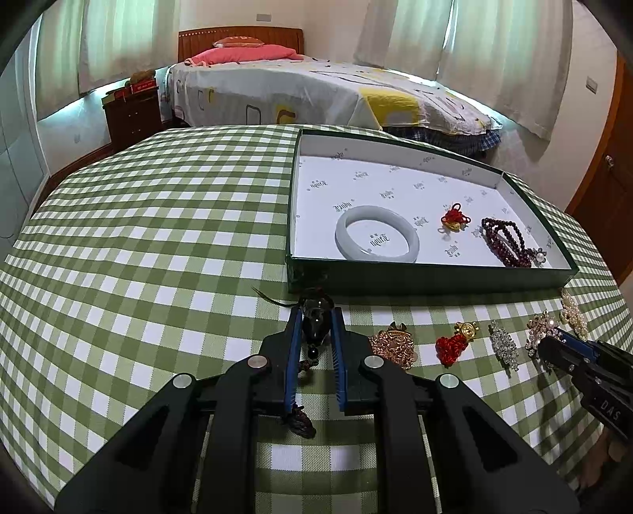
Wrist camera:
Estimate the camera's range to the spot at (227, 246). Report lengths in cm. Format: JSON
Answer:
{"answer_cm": 17.7}
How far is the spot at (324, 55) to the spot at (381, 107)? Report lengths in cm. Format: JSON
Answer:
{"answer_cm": 229.0}
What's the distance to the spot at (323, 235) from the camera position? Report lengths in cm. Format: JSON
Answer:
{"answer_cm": 19.4}
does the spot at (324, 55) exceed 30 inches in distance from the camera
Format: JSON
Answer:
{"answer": true}
